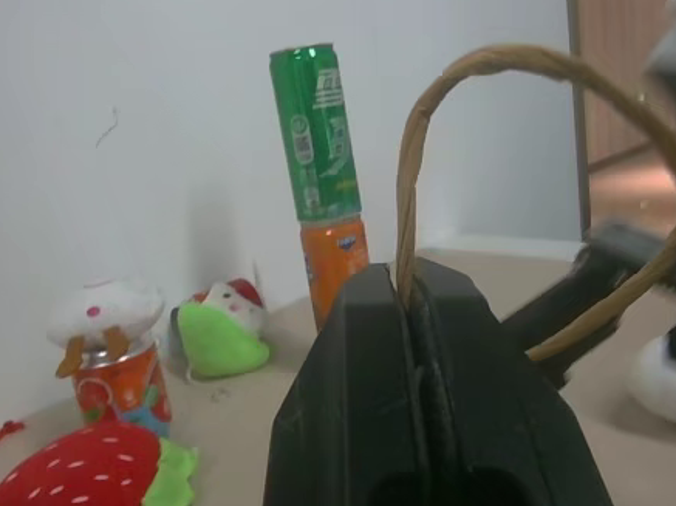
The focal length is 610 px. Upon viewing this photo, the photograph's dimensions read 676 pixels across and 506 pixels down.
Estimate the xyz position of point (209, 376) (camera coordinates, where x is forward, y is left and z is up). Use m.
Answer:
(0.564, 0.118, -0.114)

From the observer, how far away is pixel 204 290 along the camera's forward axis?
67.5cm

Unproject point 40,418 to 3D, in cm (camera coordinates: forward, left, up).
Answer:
(55.1, 26.7, -15.0)

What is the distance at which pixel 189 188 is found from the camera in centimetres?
65.7

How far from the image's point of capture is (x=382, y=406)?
64 millimetres

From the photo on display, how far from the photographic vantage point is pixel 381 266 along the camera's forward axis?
0.302ft

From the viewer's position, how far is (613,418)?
0.410 meters

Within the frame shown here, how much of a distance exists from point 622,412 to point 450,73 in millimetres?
393

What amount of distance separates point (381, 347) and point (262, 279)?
2.154ft

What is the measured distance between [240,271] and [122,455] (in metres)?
0.339

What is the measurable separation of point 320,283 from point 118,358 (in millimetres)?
169

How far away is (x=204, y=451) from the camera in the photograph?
0.452m

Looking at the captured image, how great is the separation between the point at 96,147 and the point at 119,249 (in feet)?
0.334

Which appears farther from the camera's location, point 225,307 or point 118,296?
point 225,307

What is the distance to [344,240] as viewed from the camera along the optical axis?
1.672ft

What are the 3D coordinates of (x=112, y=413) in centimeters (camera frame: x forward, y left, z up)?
(44.1, 16.3, -11.6)

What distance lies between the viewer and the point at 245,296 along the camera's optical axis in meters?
0.626

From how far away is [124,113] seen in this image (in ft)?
1.992

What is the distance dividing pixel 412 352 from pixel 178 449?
0.382 metres
